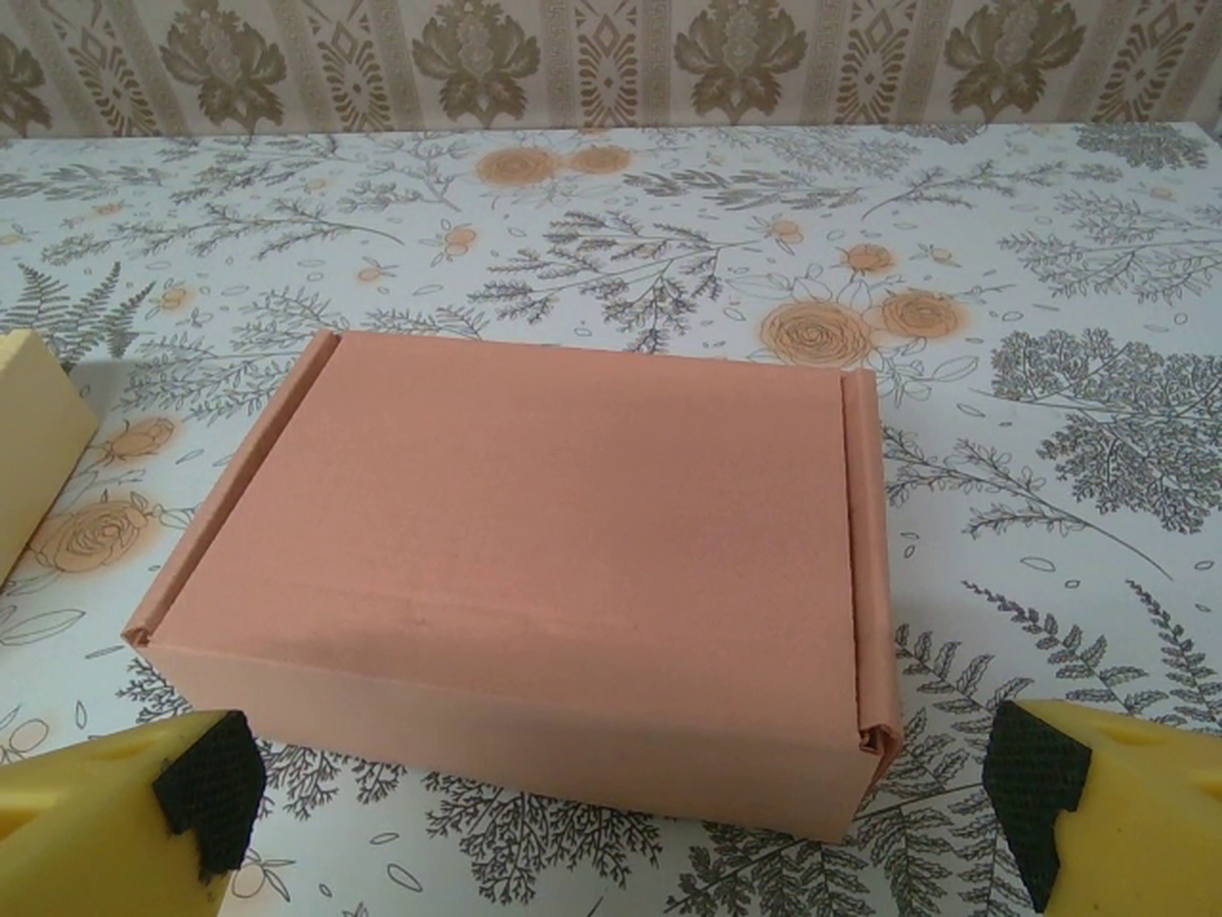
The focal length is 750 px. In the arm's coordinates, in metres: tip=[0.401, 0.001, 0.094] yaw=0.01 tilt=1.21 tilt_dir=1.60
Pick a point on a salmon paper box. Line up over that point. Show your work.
Salmon paper box: pixel (516, 554)
Where the gripper would land: (638, 906)
Gap right in the picture ≈ -0.023 m
Gap up in the picture ≈ 0.057 m
Picture right, in the arm's axes = (cos(yaw), sin(yaw)) = (cos(0.01), sin(0.01)) = (1.000, 0.010)
Picture up, in the arm's axes = (-sin(yaw), cos(yaw)) = (-0.010, 1.000)
Move = gap right * picture right + gap up * picture up = -0.023 * (1.000, 0.010) + 0.057 * (-0.010, 1.000) = (-0.024, 0.057) m
Goal = tip + move = (0.401, 0.001) + (-0.024, 0.057) = (0.377, 0.058) m
Length of the move = sqrt((-0.024)^2 + 0.057^2) = 0.062 m
Already lined up (within 0.02 m)? 0.062 >= 0.02, so no
